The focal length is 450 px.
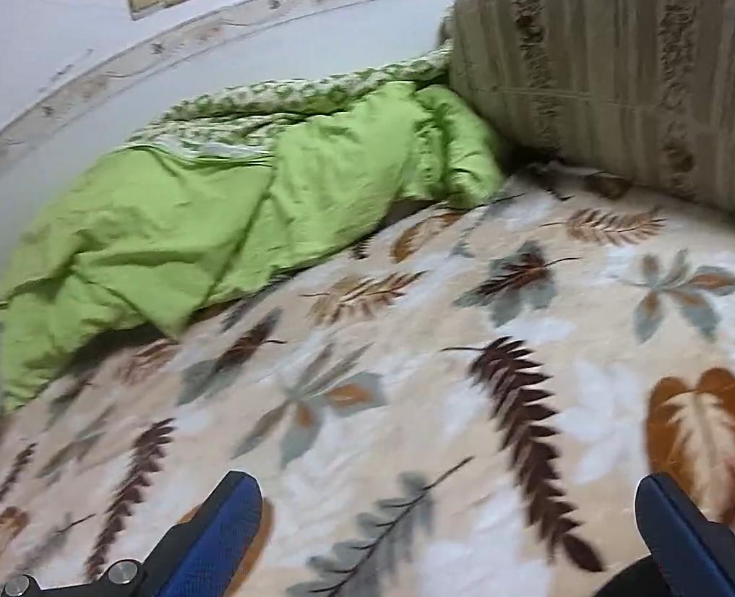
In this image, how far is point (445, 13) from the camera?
3.523 feet

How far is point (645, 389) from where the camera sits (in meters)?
0.27

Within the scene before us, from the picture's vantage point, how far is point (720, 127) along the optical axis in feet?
1.26

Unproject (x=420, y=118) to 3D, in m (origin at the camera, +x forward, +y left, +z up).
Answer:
(0.821, -0.093, 0.355)

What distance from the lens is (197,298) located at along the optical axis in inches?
26.88

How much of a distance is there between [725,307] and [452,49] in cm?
70.8

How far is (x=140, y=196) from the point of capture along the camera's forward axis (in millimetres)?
676

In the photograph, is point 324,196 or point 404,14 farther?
point 404,14

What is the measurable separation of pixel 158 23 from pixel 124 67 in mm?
129

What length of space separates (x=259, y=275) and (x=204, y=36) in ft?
2.12

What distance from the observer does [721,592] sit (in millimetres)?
46

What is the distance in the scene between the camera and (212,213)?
0.71 metres

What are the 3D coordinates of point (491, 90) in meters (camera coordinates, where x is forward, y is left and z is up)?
(0.738, -0.212, 0.391)

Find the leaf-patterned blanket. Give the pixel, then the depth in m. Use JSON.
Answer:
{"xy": [379, 371], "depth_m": 0.419}

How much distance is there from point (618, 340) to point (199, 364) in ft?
1.61

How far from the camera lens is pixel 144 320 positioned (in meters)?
0.65

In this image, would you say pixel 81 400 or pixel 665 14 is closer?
pixel 665 14

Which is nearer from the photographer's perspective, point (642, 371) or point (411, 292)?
point (642, 371)
